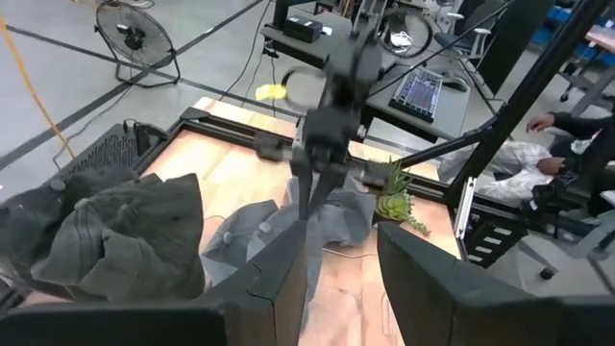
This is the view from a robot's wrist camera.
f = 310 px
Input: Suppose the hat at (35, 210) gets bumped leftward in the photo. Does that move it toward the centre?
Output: no
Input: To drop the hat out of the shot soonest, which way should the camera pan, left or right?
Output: right
